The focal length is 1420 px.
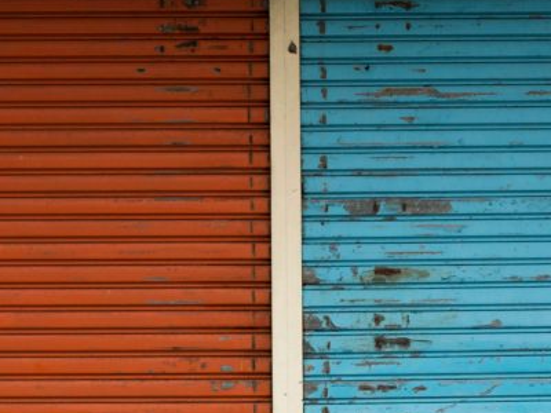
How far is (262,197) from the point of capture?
6867mm

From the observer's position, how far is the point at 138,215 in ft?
22.7

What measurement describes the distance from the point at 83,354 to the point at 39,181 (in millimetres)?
870

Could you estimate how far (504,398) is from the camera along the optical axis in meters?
6.84

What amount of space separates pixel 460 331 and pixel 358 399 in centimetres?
60

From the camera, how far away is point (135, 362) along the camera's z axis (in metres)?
6.85

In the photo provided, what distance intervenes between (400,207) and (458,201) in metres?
0.28

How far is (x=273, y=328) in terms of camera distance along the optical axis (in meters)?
6.79

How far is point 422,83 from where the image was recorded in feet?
22.7

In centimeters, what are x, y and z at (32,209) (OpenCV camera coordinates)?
(-118, 2, 691)

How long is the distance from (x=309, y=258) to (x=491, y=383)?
3.51ft

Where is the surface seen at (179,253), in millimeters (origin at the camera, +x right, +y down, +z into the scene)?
(-463, 230, 6871)

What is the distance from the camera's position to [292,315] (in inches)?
268

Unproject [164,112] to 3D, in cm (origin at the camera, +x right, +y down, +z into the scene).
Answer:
(-54, -46, 693)

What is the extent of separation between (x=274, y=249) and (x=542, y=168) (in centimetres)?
136

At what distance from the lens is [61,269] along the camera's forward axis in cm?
690

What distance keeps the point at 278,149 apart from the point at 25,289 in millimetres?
1405

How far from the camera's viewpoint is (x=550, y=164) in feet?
22.7
